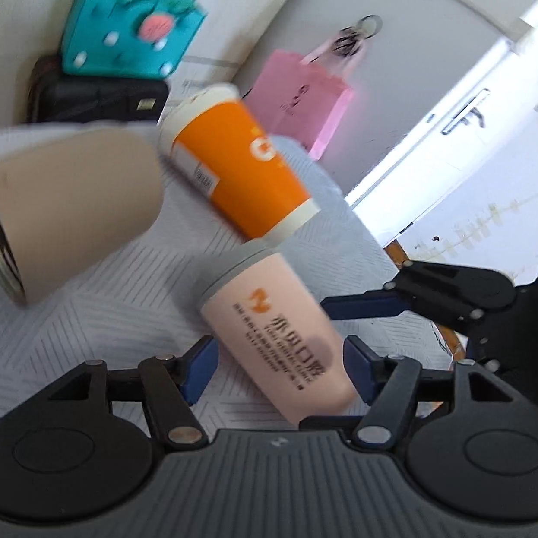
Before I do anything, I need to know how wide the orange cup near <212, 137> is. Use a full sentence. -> A gripper closing on the orange cup near <212, 137> needs an opening of about 6.7 centimeters.
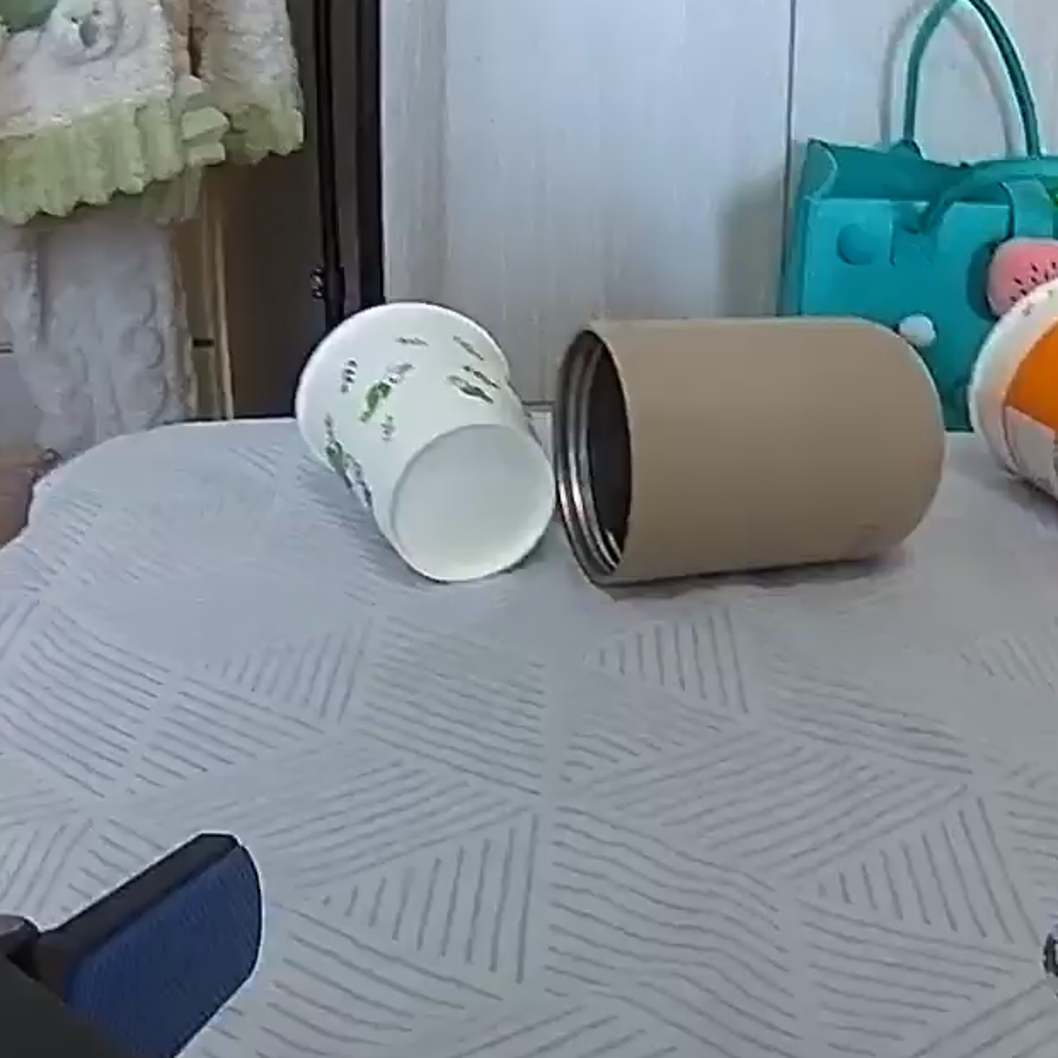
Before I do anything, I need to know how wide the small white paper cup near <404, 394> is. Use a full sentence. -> A gripper closing on the small white paper cup near <404, 394> needs an opening of about 5.9 centimeters.
